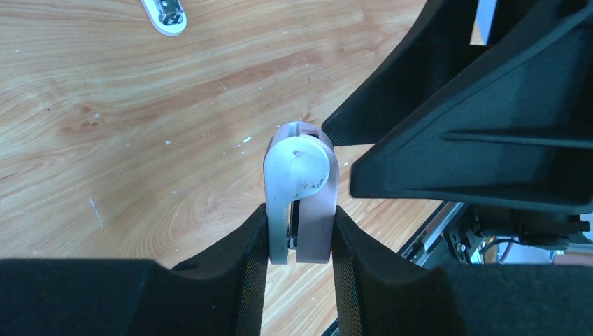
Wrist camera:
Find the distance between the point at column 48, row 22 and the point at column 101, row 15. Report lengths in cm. 3.3
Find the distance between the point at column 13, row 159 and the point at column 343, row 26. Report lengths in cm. 34.5
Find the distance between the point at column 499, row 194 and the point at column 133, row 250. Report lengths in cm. 23.1
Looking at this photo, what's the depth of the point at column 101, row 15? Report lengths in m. 0.224
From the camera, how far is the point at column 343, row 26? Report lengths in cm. 37.5
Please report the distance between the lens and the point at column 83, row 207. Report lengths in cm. 20.7
